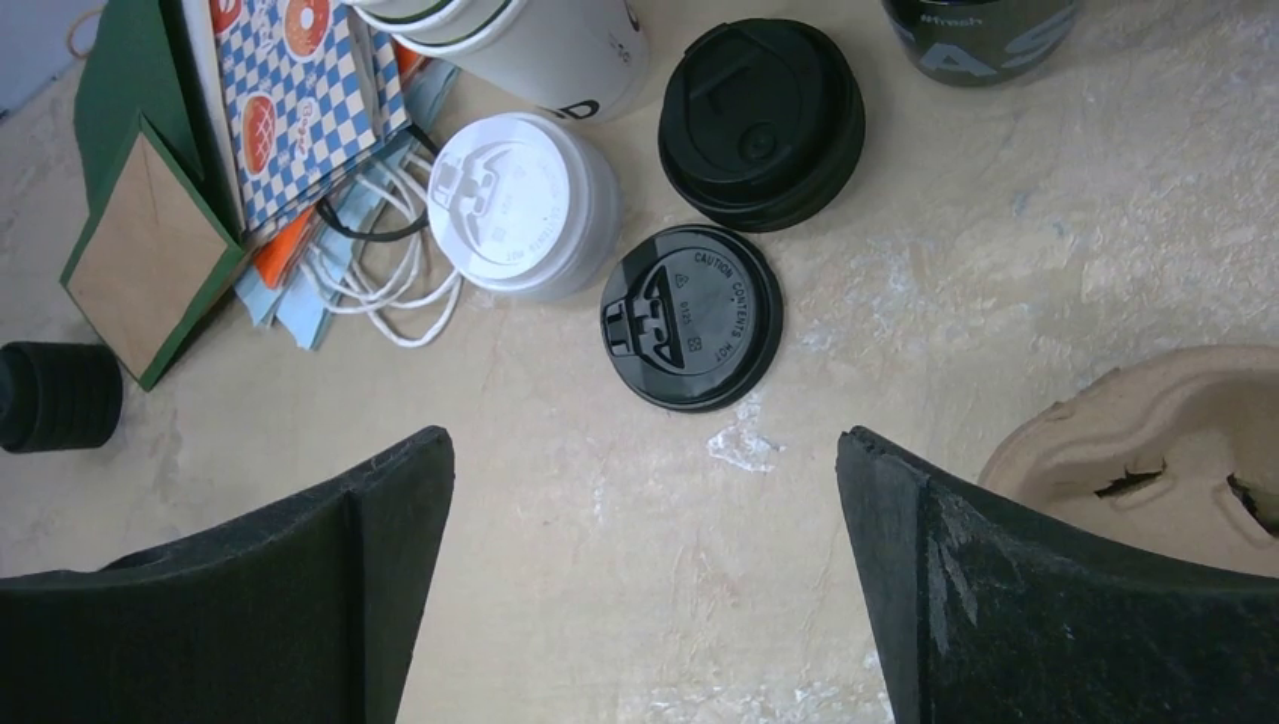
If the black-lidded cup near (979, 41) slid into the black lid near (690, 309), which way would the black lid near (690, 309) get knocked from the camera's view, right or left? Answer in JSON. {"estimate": "left"}
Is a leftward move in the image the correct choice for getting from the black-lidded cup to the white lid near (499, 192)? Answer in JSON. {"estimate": "yes"}
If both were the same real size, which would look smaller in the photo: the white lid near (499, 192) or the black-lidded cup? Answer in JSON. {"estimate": "the white lid"}
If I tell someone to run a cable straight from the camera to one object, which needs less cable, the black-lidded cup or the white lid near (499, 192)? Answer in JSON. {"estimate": "the black-lidded cup"}
